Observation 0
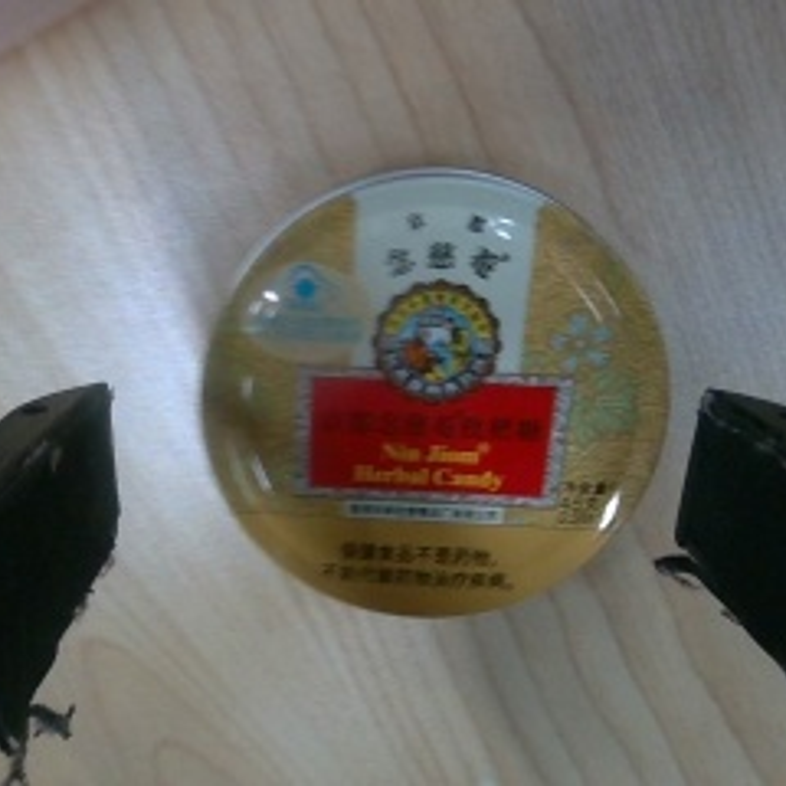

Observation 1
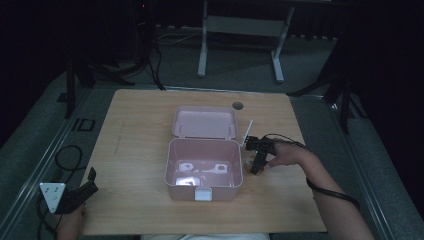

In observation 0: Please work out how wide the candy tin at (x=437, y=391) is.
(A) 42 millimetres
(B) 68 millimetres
(B) 68 millimetres
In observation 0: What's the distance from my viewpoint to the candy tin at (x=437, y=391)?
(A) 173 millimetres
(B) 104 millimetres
(B) 104 millimetres
